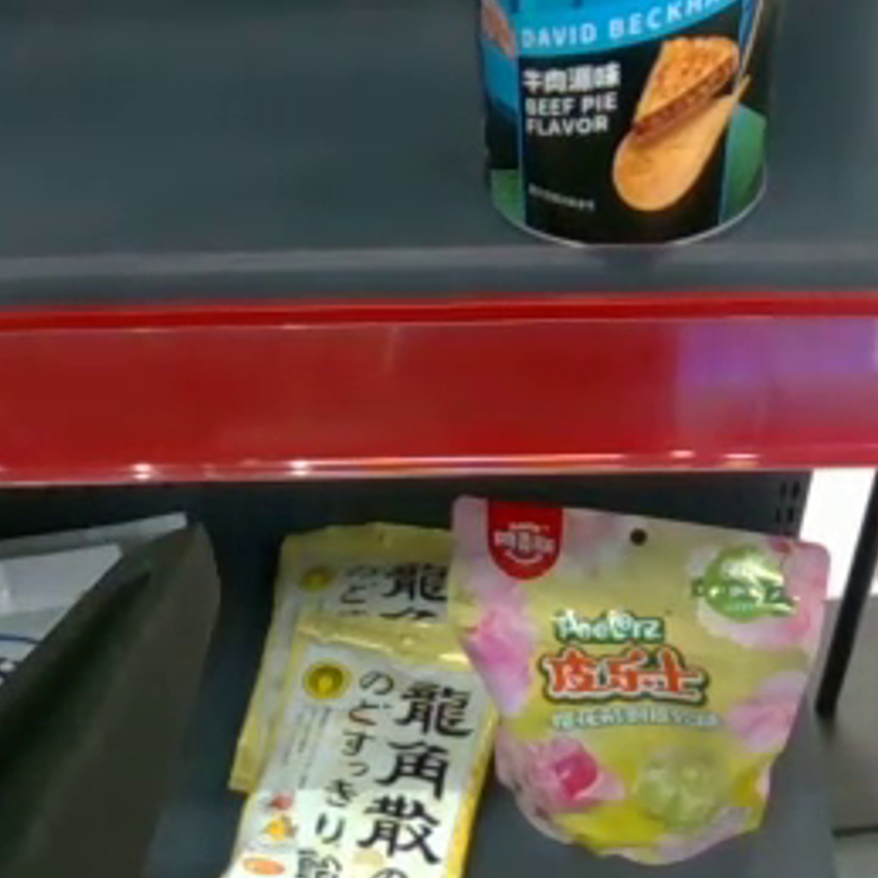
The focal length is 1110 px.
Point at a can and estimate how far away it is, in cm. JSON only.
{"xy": [628, 76], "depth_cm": 22.4}
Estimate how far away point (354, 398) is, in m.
0.28
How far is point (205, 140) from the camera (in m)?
0.29
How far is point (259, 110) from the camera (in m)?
0.30
